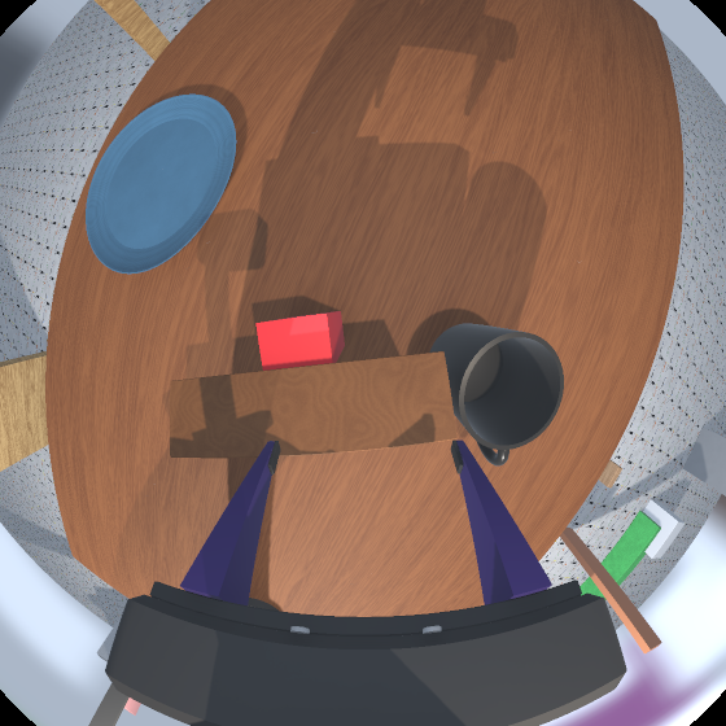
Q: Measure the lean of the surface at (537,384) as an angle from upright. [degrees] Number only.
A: 0
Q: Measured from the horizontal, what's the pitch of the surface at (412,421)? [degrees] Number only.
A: 26
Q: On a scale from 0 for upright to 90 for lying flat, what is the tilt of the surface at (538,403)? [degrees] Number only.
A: 0
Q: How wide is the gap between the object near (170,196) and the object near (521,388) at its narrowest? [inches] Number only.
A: 9.9
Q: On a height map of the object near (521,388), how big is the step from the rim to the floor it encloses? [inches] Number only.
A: 3.9
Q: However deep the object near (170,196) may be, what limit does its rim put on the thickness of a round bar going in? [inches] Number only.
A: 8.9
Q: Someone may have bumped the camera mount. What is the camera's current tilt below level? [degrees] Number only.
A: 79
